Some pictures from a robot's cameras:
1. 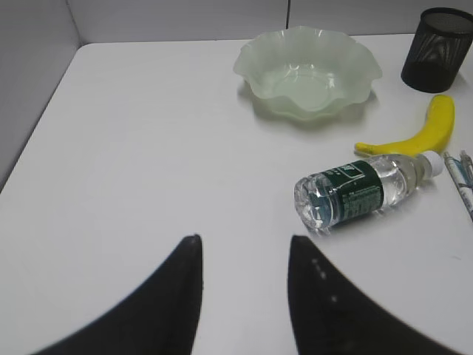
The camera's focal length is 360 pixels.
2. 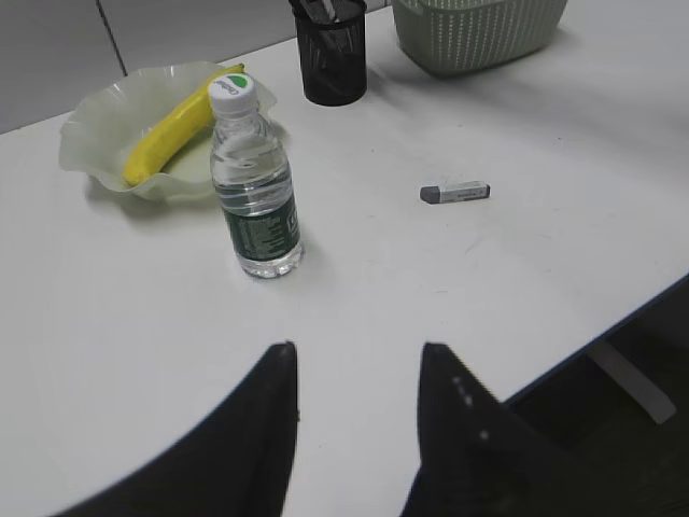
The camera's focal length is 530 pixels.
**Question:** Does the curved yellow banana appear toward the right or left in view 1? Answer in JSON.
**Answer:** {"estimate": "right"}

